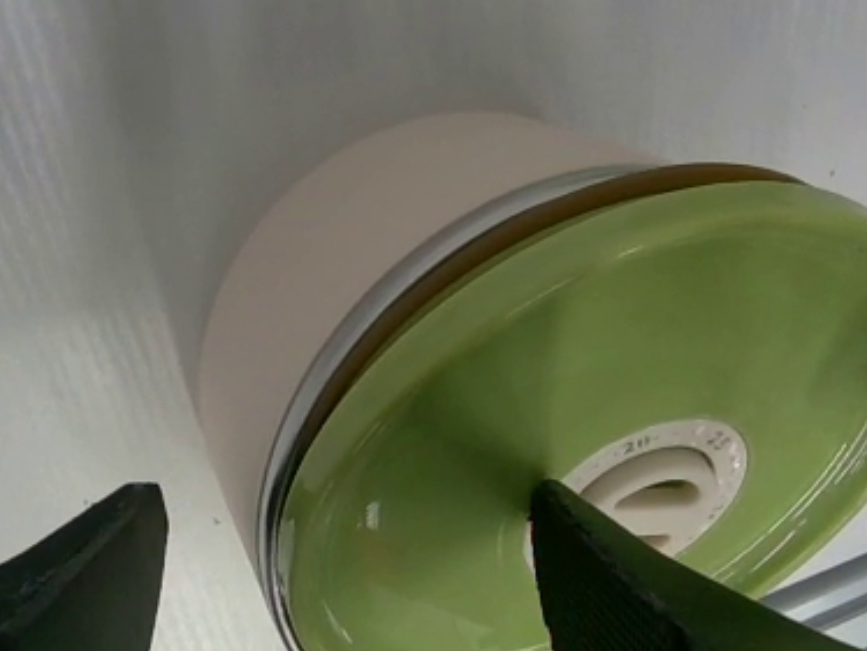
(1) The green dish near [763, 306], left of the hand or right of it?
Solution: Right.
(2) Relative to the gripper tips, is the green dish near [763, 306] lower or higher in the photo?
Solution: Higher.
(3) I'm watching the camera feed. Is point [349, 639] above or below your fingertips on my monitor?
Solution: Below.
